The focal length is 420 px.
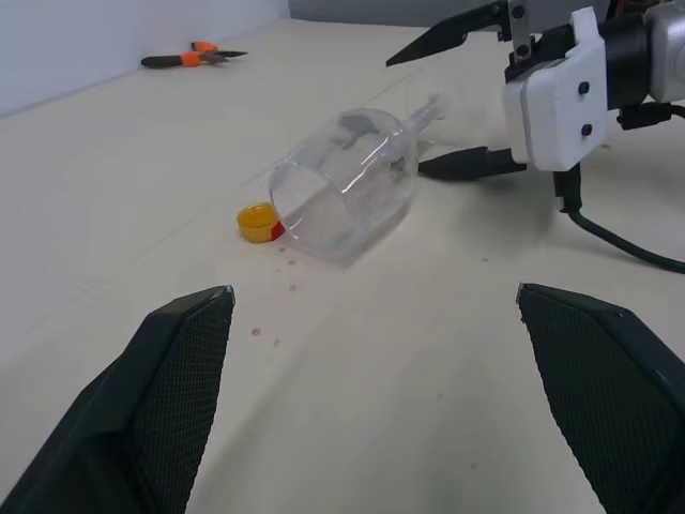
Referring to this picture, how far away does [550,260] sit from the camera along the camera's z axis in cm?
23.4

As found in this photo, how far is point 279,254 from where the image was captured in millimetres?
262

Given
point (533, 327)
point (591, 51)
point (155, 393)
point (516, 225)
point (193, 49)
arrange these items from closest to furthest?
1. point (155, 393)
2. point (533, 327)
3. point (591, 51)
4. point (516, 225)
5. point (193, 49)

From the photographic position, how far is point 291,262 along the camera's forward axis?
25.5cm

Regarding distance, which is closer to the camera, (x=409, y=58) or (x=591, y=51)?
(x=591, y=51)

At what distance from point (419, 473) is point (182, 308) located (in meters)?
0.12

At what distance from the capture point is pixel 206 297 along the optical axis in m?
0.09

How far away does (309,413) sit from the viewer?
6.93 inches

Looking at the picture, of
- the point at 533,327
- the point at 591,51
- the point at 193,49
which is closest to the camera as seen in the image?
the point at 533,327

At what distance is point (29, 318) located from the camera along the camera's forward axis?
0.756 ft

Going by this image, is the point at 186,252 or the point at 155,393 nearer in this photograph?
the point at 155,393

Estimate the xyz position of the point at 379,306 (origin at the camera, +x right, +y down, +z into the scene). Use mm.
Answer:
(19, 25, 222)

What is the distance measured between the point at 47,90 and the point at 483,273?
56.3cm

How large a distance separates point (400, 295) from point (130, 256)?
175mm

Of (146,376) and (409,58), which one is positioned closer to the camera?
(146,376)

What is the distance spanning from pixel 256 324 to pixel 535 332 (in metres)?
0.15

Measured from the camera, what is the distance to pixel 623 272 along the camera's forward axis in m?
0.22

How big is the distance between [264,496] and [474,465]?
7.7 centimetres

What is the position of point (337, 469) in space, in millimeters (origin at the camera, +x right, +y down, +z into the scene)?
(-2, 79, 157)

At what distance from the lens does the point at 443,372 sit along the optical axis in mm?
186

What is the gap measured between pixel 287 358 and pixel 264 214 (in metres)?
0.11

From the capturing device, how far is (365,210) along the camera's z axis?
0.826ft

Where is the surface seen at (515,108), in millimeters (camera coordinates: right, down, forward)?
(80, -70, 195)
